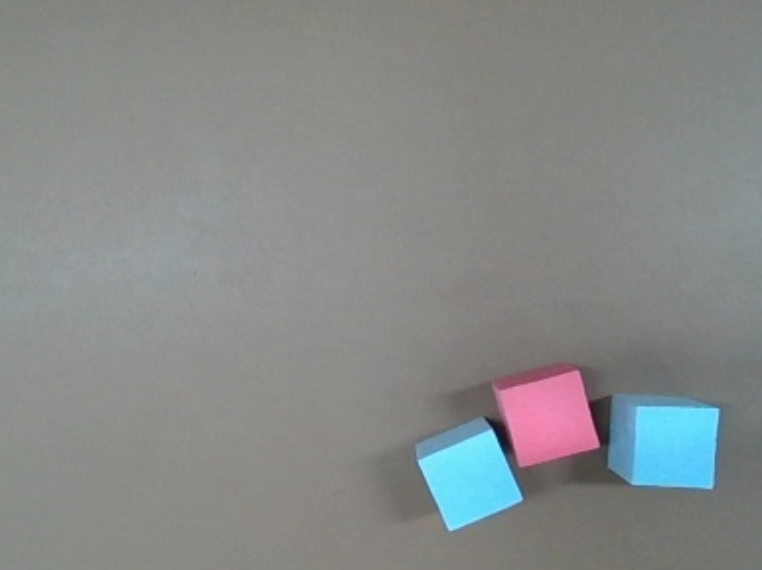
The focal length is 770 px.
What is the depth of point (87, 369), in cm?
63.4
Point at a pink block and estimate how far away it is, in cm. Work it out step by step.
Pixel: (541, 405)
Endpoints: (534, 372), (557, 457)
Size in pixels = sqrt((557 - 534)^2 + (457 - 372)^2) = 88 px
Real size ≈ 6.5 cm
Depth = focal length * real size / size in pixels = 770 * 6.5 / 88 = 56.9 cm
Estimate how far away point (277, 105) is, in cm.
60.9
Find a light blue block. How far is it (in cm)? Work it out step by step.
Pixel: (462, 464)
Endpoints: (431, 489), (505, 457)
Size in pixels = sqrt((505 - 431)^2 + (489 - 457)^2) = 81 px
Real size ≈ 6.0 cm
Depth = focal length * real size / size in pixels = 770 * 6.0 / 81 = 57.0 cm
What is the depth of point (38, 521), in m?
0.647
